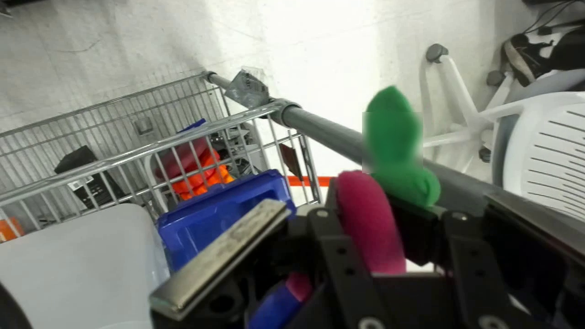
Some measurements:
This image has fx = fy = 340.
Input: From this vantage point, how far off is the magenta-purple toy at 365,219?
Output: 12.3 cm
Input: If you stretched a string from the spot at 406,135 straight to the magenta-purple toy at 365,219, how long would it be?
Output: 6.5 cm
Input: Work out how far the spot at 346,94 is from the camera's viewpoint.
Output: 127.0 cm
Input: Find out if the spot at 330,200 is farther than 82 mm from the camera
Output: yes
